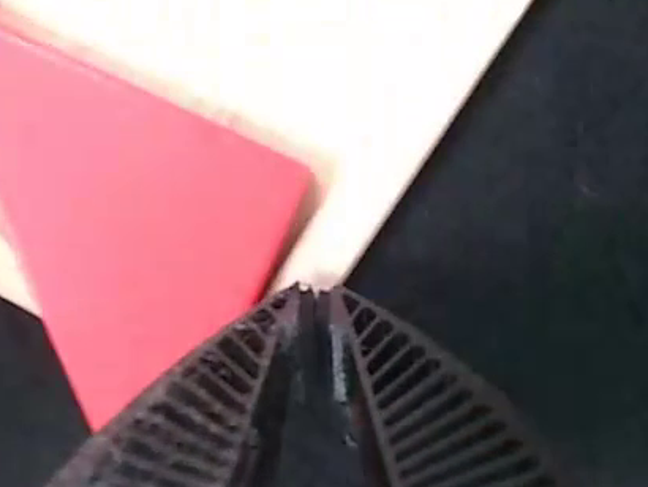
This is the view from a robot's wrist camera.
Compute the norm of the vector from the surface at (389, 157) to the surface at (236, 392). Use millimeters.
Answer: approximately 47 mm
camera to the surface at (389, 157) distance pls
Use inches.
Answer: approximately 4.8 in
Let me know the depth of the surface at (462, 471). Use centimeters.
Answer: approximately 8.8 cm
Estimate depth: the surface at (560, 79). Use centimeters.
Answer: approximately 11.9 cm
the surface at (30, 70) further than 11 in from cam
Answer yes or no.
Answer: no
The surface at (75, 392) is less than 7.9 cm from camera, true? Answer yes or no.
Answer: no
